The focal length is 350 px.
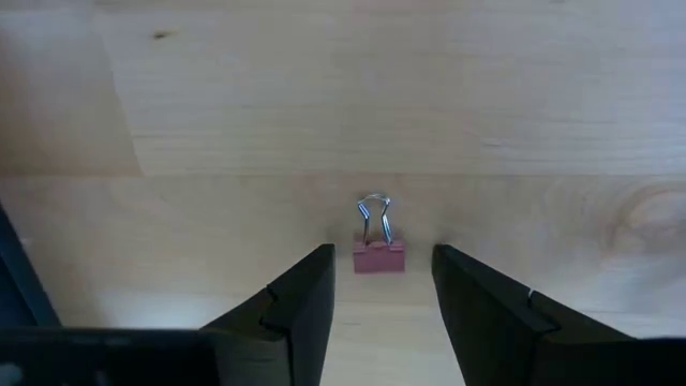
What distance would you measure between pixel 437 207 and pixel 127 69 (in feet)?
0.32

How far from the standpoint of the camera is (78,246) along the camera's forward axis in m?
0.12

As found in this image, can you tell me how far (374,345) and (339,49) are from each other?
0.10 m

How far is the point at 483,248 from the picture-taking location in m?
0.10

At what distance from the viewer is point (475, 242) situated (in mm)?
104

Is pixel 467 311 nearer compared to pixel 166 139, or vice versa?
pixel 467 311

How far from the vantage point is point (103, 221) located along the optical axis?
119 millimetres

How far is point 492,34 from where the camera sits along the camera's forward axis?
81 mm

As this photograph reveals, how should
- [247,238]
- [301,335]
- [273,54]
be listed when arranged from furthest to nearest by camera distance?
[247,238]
[273,54]
[301,335]

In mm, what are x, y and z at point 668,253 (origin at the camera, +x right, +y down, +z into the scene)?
(91, 16, 97)

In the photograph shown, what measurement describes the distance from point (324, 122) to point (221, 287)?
2.82 inches

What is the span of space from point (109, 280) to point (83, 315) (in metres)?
0.03

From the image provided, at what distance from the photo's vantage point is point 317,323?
80mm

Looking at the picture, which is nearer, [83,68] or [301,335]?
[301,335]

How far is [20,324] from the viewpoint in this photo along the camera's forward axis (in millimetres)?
131

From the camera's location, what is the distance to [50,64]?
0.325ft

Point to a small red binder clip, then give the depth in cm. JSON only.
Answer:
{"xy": [377, 255], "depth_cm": 10.7}

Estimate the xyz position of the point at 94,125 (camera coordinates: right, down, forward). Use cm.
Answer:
(-7.7, -2.2, 10.5)
